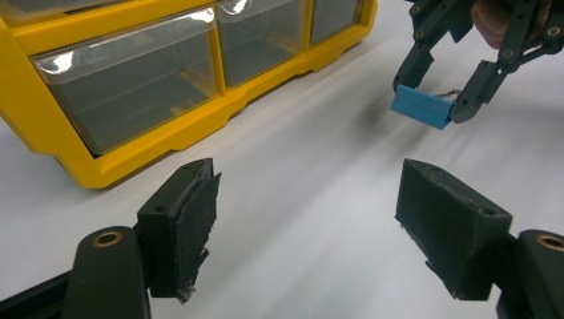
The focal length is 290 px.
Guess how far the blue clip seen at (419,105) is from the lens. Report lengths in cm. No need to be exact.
Estimated at 21 centimetres.
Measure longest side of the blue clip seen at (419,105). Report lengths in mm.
It measures roughly 40 millimetres.
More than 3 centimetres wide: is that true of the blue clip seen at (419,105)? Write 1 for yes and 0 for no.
0
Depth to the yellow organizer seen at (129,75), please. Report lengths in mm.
The yellow organizer seen at (129,75) sits about 200 millimetres away.
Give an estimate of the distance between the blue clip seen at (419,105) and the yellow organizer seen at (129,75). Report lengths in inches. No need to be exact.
They're about 8 inches apart.
